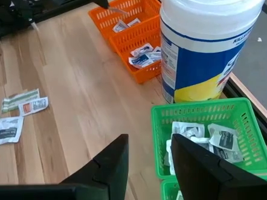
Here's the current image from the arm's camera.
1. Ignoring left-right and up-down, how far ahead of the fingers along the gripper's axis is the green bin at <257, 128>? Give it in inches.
5.9 inches.
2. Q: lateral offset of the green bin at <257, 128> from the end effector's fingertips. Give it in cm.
16.3 centimetres right.
